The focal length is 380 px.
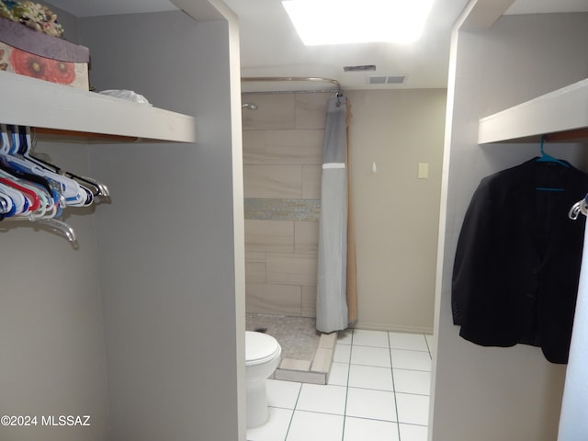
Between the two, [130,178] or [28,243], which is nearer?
[28,243]

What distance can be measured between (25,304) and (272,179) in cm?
214

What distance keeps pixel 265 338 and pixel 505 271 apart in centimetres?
139

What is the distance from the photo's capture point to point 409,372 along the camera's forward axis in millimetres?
2721

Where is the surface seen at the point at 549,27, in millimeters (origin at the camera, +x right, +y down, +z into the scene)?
(952, -719, 1408)

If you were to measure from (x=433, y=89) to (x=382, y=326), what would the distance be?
1993 mm

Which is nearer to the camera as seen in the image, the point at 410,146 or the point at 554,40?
the point at 554,40

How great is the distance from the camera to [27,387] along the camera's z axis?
1.30 m

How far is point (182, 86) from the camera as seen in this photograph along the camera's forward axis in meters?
1.45

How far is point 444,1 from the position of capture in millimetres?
1335

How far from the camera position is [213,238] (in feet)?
4.98

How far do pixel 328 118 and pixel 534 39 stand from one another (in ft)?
5.25

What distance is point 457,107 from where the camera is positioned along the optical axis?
1486mm

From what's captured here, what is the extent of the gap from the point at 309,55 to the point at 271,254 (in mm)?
1773

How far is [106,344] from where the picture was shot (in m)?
1.69

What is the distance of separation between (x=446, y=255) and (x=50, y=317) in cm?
155

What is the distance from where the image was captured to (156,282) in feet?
5.25

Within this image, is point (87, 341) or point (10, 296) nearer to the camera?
point (10, 296)

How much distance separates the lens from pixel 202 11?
4.27 feet

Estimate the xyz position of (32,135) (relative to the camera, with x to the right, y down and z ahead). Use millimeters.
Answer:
(-803, -261, 1163)

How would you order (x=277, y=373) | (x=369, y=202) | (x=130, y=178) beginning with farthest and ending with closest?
(x=369, y=202) > (x=277, y=373) > (x=130, y=178)

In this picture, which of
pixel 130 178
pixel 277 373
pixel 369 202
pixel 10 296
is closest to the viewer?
pixel 10 296

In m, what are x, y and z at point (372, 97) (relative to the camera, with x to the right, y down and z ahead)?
(0.62, -0.97, 2.99)
